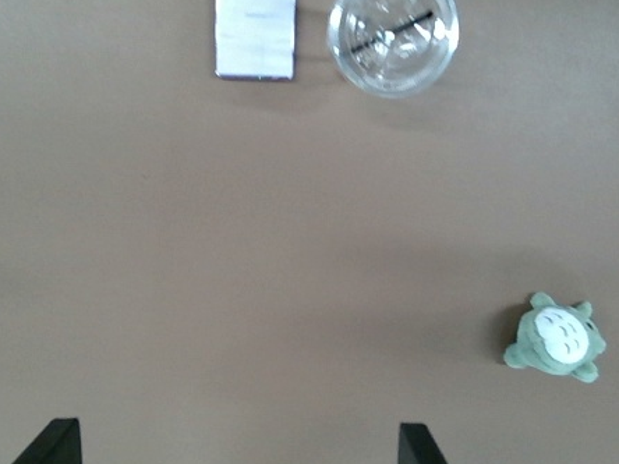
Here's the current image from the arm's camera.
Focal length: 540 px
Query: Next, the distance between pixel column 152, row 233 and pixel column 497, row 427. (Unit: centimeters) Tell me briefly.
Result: They're about 48.5cm apart.
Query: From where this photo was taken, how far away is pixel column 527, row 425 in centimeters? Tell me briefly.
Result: I'd estimate 69.0cm.
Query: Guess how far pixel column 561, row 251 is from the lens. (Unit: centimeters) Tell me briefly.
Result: It's about 63.5cm away.
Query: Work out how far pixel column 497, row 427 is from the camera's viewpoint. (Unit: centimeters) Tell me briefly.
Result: Somewhere near 68.4cm.
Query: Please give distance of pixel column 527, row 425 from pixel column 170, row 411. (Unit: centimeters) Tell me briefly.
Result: roughly 44.5cm
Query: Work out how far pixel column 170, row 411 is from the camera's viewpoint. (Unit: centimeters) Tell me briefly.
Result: 62.3cm, roughly.
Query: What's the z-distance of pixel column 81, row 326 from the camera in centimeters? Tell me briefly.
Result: The depth is 58.3cm.
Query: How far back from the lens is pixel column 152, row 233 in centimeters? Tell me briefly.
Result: It's about 56.8cm away.
